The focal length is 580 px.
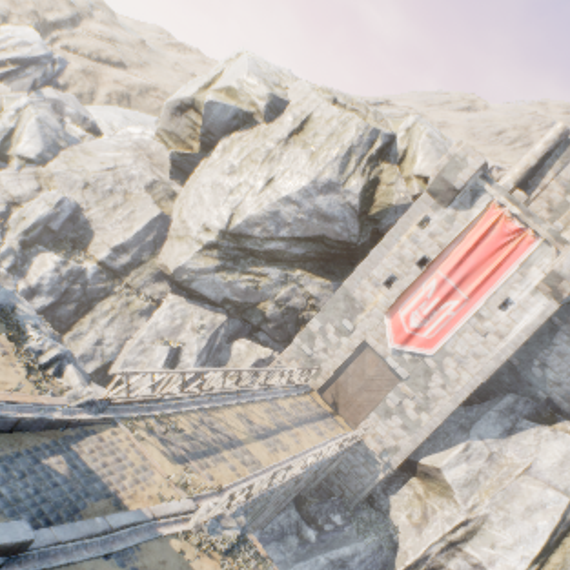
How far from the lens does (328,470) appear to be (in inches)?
1210

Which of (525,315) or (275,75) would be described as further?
(275,75)

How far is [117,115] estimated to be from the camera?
2007 inches

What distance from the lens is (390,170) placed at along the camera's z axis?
115ft

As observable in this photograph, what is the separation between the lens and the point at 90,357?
108 ft

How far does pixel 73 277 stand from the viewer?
3430cm

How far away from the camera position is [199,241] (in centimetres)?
3503

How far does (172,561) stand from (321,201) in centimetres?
2465

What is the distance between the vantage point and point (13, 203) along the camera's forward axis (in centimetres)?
3620

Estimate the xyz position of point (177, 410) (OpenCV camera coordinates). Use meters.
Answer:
(-3.39, 4.03, 18.05)

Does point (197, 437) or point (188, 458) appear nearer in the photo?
point (188, 458)

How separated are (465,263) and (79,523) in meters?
24.0

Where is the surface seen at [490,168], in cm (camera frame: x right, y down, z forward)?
(2590, -1401, 7604)

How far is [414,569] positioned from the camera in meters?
26.2

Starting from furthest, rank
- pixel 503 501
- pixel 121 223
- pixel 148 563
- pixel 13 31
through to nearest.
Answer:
1. pixel 13 31
2. pixel 121 223
3. pixel 503 501
4. pixel 148 563

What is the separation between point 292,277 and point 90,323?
39.2 ft

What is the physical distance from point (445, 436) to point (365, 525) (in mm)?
6607

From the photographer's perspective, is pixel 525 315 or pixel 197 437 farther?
pixel 525 315

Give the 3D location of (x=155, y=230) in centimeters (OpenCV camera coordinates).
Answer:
(-795, -309, 3728)

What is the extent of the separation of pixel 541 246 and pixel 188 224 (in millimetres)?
19862

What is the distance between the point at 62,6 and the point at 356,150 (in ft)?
157

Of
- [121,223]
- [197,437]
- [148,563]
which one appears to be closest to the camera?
[148,563]

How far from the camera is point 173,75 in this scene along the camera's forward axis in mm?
75267
